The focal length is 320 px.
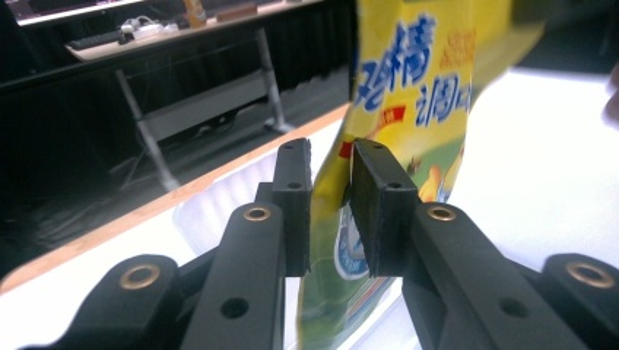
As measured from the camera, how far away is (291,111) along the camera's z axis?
2.318m

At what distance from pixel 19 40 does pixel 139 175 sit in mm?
890

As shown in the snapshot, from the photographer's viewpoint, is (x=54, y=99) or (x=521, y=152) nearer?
(x=521, y=152)

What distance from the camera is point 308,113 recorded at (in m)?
2.263

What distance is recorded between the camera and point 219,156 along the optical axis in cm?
193.8

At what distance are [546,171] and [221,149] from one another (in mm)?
1878

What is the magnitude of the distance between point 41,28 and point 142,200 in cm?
85.3

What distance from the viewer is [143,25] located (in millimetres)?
1198

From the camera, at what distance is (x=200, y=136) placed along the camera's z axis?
2.216 meters

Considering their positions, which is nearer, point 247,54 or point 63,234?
point 63,234

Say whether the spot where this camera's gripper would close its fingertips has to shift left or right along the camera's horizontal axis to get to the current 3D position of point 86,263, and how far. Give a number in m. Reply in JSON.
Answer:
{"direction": "left", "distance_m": 0.245}

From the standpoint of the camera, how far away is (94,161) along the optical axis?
1.528 metres

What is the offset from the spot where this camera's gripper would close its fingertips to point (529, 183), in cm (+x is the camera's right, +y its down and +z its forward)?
(21.6, 0.6, 21.2)

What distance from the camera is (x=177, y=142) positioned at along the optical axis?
2.162 m

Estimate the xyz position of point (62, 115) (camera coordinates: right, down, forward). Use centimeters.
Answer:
(-107.8, -25.9, 136.8)

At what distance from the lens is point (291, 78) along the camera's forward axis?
2579mm

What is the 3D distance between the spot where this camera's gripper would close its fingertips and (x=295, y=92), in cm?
263.6

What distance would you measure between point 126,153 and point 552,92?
6.843 ft

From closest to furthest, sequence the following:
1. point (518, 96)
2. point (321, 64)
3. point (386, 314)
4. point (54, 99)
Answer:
point (386, 314)
point (518, 96)
point (54, 99)
point (321, 64)

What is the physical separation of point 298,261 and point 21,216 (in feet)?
6.561

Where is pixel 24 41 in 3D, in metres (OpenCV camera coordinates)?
(-0.984, -0.462, 1.086)

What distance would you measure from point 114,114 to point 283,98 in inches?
48.07

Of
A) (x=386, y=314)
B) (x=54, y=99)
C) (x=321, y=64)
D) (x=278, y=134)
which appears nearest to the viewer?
(x=386, y=314)

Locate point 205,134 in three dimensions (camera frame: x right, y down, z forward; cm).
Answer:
(-73.4, -28.4, 222.1)

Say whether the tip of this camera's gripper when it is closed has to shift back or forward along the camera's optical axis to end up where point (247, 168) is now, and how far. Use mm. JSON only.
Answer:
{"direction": "forward", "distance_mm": 147}

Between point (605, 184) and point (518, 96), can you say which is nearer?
point (605, 184)

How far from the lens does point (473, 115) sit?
461mm
